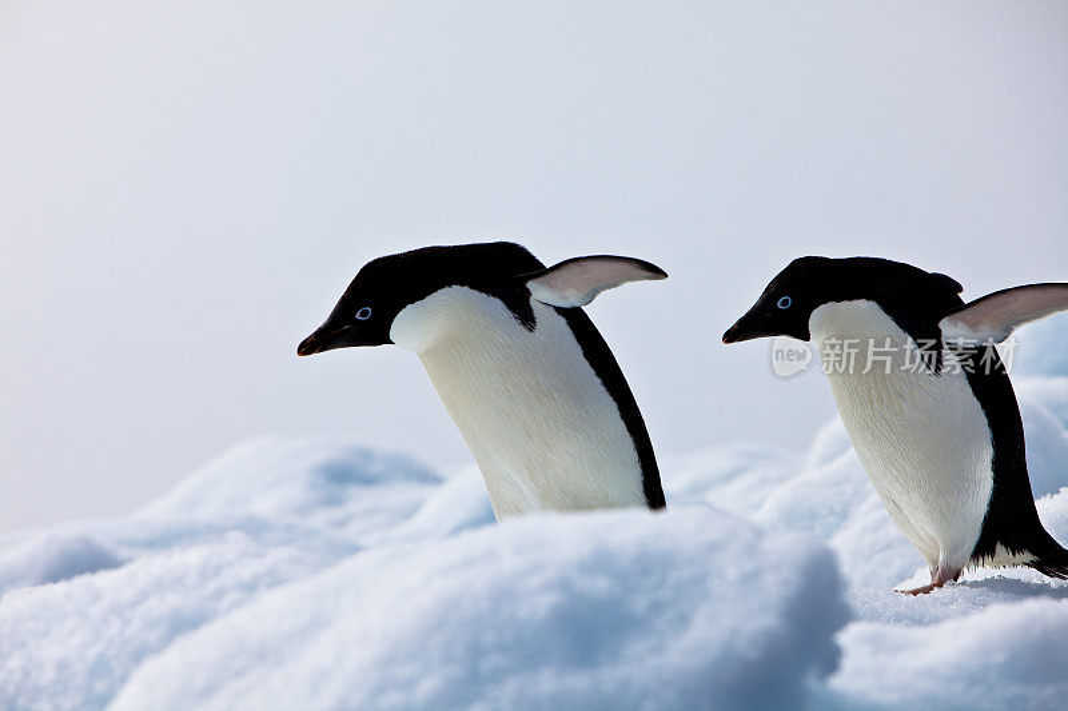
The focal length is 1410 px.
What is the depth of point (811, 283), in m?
2.226
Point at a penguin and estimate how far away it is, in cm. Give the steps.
Pixel: (513, 367)
Opposite edges: (379, 258), (662, 498)
Size in pixels = sqrt((662 - 379)**2 + (498 - 258)**2) = 371 px
Real size ~ 57.0 cm
Depth = focal length * real size / size in pixels = 1410 * 57.0 / 371 = 216.6 cm
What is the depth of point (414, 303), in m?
2.144
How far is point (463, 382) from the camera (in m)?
2.180
